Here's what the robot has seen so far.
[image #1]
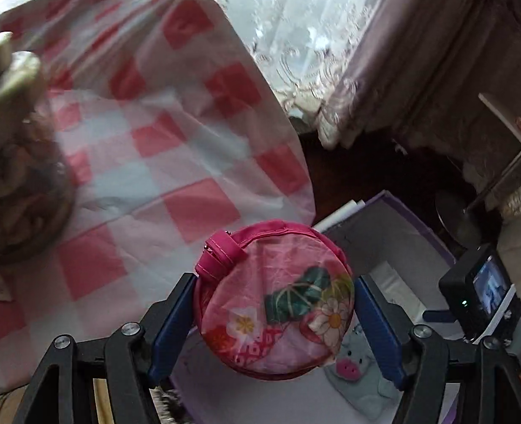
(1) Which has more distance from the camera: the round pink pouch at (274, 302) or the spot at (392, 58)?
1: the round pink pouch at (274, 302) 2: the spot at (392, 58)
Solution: 2: the spot at (392, 58)
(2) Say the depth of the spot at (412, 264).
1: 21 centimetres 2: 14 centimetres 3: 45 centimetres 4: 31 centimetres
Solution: 4: 31 centimetres
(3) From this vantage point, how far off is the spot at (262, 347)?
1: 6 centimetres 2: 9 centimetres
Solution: 2: 9 centimetres
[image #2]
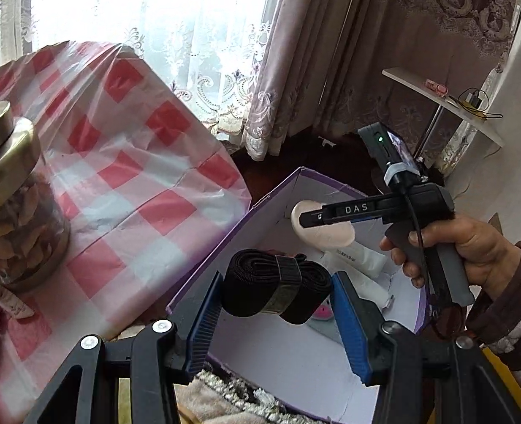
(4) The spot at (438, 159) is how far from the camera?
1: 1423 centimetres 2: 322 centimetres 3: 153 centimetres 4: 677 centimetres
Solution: 3: 153 centimetres
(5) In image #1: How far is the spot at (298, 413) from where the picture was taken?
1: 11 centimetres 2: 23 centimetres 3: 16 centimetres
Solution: 2: 23 centimetres
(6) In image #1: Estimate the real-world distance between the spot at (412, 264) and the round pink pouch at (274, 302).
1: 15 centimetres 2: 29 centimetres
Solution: 2: 29 centimetres
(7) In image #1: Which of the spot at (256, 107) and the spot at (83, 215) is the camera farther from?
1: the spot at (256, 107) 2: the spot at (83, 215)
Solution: 1: the spot at (256, 107)
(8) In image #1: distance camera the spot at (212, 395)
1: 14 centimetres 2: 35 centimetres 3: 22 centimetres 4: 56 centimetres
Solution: 3: 22 centimetres
